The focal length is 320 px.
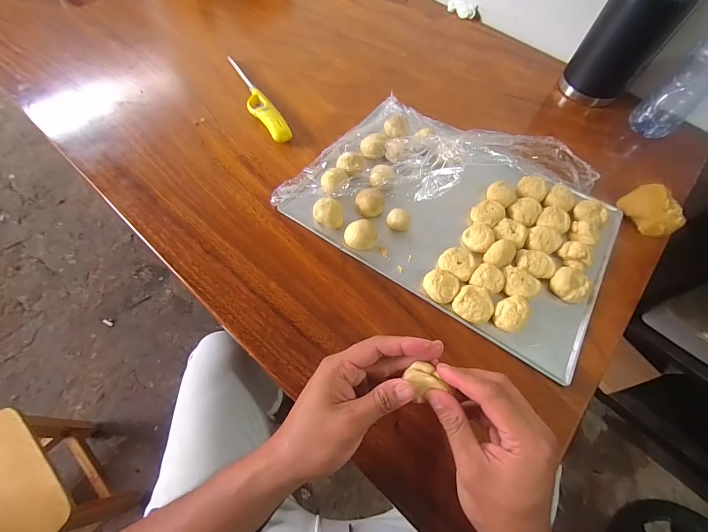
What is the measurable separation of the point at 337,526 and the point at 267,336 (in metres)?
0.30

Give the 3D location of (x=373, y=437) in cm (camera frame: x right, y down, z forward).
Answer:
(2.1, 18.8, 35.1)

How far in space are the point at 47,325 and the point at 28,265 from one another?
31.1 centimetres

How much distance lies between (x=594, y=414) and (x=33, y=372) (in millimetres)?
1927

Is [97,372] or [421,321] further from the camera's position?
[97,372]

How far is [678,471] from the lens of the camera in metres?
1.04

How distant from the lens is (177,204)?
482mm

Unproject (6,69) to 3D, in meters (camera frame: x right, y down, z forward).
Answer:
(-0.649, -0.367, 0.598)

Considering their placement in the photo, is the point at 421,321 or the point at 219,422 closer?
the point at 421,321

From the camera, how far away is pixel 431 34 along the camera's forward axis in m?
0.77

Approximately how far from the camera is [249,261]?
0.44 meters

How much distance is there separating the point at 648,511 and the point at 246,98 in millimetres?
1560

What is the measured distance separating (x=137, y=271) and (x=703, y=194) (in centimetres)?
174.7

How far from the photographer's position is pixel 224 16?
31.92 inches

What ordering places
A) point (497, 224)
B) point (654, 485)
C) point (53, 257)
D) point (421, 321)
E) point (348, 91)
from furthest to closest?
point (53, 257), point (654, 485), point (348, 91), point (497, 224), point (421, 321)

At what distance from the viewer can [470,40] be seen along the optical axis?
75.2 centimetres

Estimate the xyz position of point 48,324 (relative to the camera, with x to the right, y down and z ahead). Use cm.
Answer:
(-112.2, 21.4, 117.3)

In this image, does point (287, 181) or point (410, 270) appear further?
point (287, 181)

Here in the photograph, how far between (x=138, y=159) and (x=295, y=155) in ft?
0.82

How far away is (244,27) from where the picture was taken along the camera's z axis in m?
0.77

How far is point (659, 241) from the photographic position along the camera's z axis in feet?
1.70

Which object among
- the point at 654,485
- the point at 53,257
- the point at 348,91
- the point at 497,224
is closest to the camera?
the point at 497,224

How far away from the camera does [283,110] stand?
0.59m
